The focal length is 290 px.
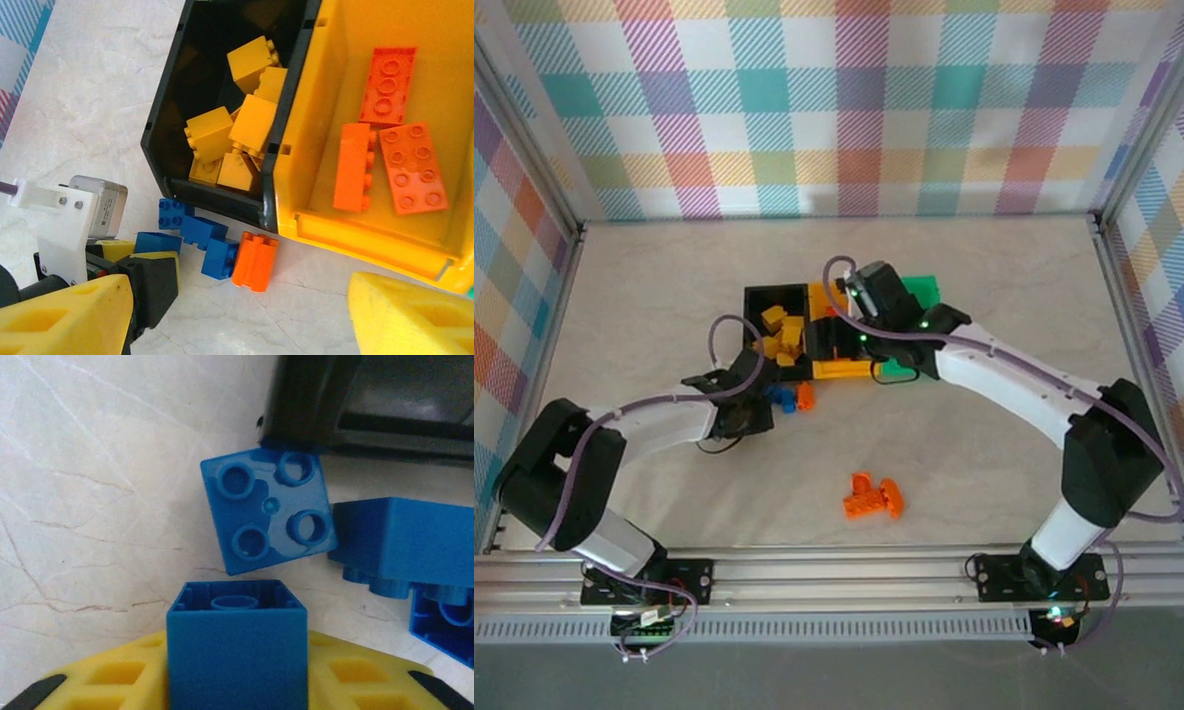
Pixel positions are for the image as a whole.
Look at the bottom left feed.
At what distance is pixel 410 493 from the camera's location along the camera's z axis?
99 mm

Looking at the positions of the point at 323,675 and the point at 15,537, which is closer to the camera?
the point at 323,675

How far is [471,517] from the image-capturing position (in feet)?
0.220

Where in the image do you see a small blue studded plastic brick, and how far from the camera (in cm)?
(237, 639), 6.4 cm

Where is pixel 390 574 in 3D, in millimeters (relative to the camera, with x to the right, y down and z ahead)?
(37, 10, 67)

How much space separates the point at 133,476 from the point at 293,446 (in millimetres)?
52

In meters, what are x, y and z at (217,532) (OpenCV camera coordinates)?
(-0.004, 0.000, 0.076)

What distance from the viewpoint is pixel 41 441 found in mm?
90

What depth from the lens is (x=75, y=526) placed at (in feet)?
0.300

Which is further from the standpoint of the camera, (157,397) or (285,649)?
(157,397)

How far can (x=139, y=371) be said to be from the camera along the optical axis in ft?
0.297

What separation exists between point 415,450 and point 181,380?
0.070 meters

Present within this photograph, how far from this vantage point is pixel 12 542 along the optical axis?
0.090m

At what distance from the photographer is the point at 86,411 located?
0.295 feet

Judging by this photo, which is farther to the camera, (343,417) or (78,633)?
(78,633)

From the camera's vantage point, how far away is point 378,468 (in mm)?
97

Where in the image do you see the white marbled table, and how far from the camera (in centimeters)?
(89,503), 9.1 centimeters

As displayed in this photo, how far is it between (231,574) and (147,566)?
3.2cm
